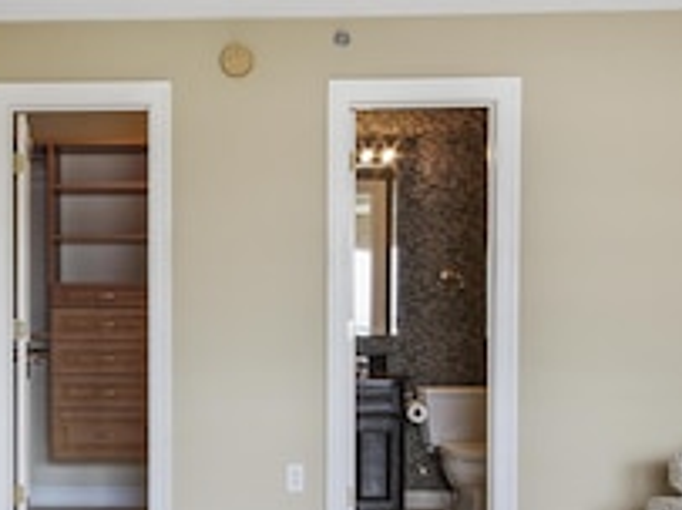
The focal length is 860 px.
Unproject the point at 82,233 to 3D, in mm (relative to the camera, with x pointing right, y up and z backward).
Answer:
(-1569, 131, -4956)

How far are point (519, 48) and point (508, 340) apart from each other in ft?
4.06

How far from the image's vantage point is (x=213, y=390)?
12.1ft

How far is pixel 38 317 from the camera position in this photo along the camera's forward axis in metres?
4.90

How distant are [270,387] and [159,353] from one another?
1.64 feet

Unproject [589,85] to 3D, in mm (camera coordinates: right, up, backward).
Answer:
(982, 707, -3939)

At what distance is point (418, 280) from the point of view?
5.37 m

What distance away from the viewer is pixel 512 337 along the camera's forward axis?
3.84 m

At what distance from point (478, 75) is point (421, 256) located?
169 centimetres

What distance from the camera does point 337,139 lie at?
380 centimetres

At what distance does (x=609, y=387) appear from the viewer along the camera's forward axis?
154 inches

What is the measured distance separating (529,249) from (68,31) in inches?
86.1

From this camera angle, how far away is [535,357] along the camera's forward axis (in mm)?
3874

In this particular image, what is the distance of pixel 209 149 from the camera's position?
3.72 metres

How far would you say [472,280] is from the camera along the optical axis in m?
5.40

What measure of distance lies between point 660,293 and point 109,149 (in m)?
2.97

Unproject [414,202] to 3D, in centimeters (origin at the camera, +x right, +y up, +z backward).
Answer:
(38, 31, -539)
